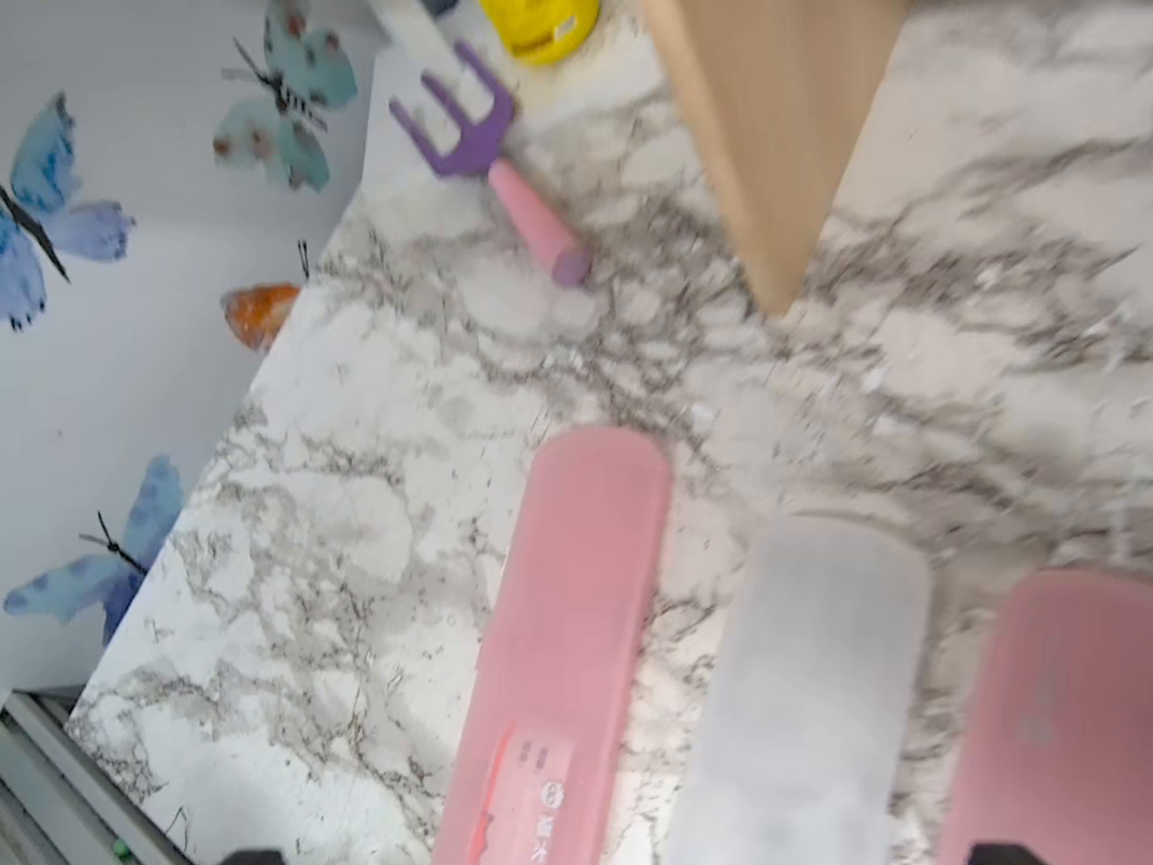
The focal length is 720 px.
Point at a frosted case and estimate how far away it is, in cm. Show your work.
Location: (774, 854)
Endpoints: (676, 807), (882, 858)
Size in the image = sqrt((882 - 676)^2 + (858 - 807)^2) = 212 px
True size ≈ 8.0 cm
Depth = focal length * true size / size in the image = 720 * 8.0 / 212 = 27.2 cm
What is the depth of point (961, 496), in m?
0.301
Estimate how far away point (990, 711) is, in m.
0.269
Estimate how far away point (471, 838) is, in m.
0.334
